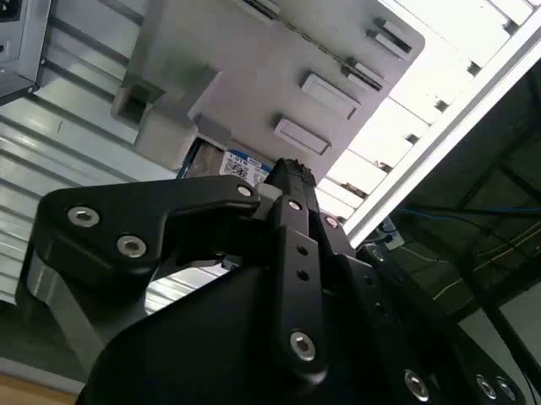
What's the distance from my viewpoint to the holder near (254, 67) (cm)? Leave out the unit.
29.9
How far off is the surface at (85, 50) from whoever took this picture (cm)? Leave out the unit.
30.1
Note to self: check how much farther the surface at (442, 201) is from the camera than the surface at (136, 43). [cm] Leave out the unit.
103.0
Tell me the distance from the viewpoint to the surface at (299, 45). [cm] Leave out the unit.
28.8
